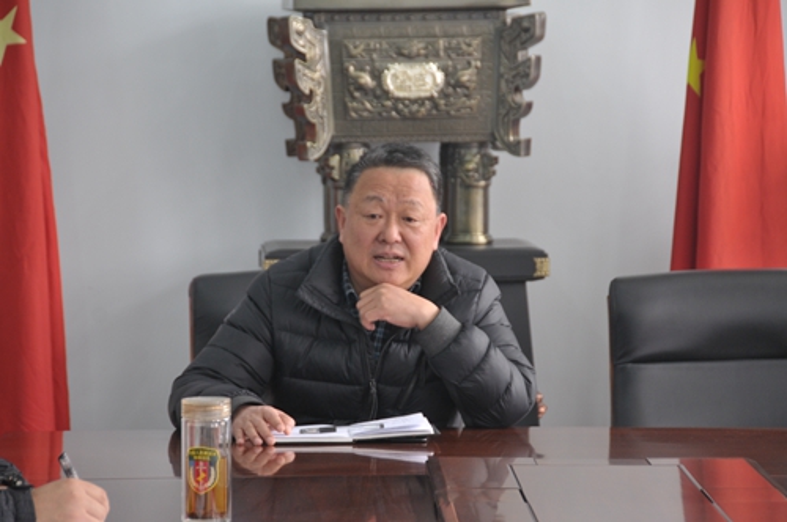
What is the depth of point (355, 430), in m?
6.84
